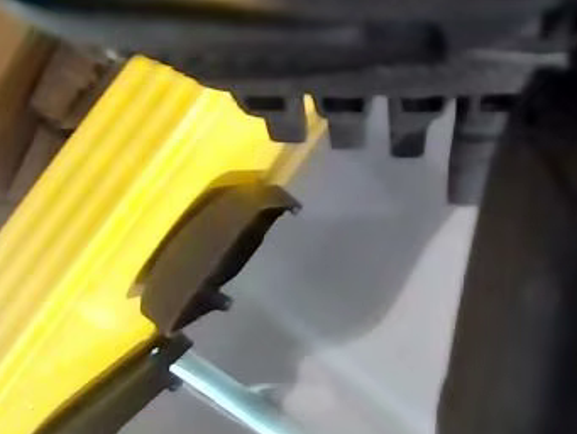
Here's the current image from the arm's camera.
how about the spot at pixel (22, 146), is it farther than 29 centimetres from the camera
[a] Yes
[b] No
a
